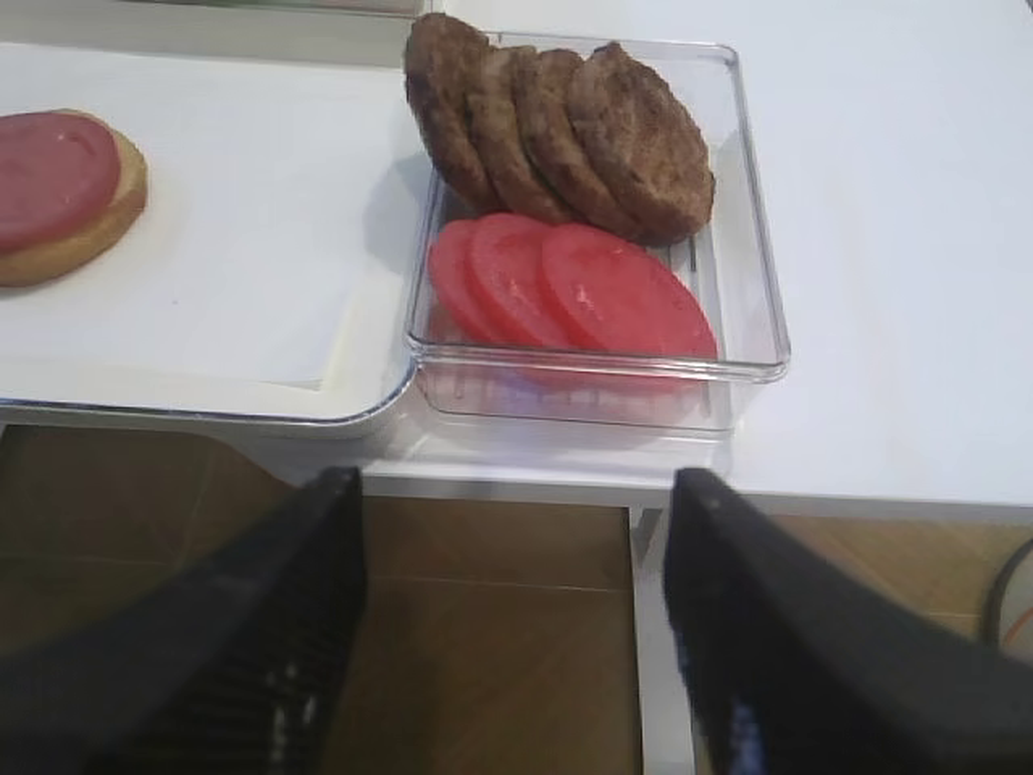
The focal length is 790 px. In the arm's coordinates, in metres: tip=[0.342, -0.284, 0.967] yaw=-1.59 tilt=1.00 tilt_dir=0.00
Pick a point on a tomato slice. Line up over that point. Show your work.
Tomato slice: at (615, 297)
Spot straight below the gripper: (526, 724)
Gap right in the picture ≈ 0.035 m
Gap up in the picture ≈ 0.145 m
Picture right, in the arm's axes = (cos(yaw), sin(yaw)) = (cos(-1.59), sin(-1.59)) = (-0.019, -1.000)
Picture up, in the arm's axes = (-sin(yaw), cos(yaw)) = (1.000, -0.019)
Move = gap right × picture right + gap up × picture up = 0.035 × (-0.019, -1.000) + 0.145 × (1.000, -0.019) = (0.144, -0.038) m
Goal = tip + move = (0.342, -0.284) + (0.144, -0.038) = (0.486, -0.322) m
Length of the move = √(0.144² + (-0.038)²) = 0.149 m
Lined up before the move (within 0.02 m)? 0.149 ≥ 0.02, so no
